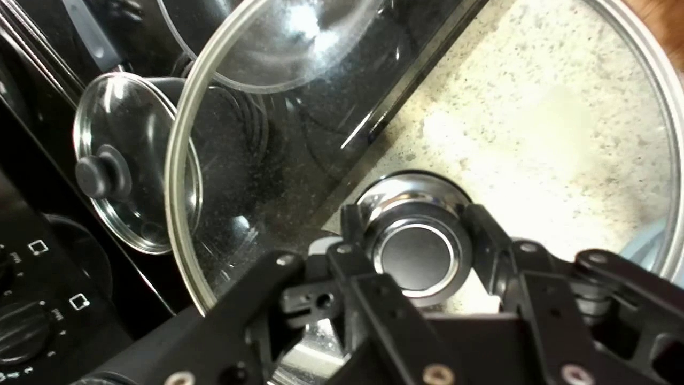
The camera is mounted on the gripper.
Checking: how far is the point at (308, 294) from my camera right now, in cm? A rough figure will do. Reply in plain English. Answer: From the lens, the point at (308, 294) is about 11 cm away.
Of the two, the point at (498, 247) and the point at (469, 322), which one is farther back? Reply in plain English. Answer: Comparing how far the point at (498, 247) and the point at (469, 322) are from the camera, the farther is the point at (498, 247).
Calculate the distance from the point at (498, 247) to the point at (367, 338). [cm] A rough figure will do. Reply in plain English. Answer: The distance of the point at (498, 247) from the point at (367, 338) is about 7 cm.
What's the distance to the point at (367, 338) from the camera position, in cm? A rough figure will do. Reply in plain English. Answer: From the viewpoint of this photo, the point at (367, 338) is 9 cm away.
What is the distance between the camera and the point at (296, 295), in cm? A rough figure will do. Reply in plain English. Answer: By my estimate, the point at (296, 295) is 11 cm from the camera.
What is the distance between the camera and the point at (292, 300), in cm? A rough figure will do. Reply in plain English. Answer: The point at (292, 300) lies at roughly 11 cm from the camera.
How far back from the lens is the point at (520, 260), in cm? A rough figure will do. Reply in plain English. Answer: The point at (520, 260) sits 12 cm from the camera.
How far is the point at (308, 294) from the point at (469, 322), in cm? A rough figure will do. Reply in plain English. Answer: From the point at (308, 294) to the point at (469, 322) it is 5 cm.
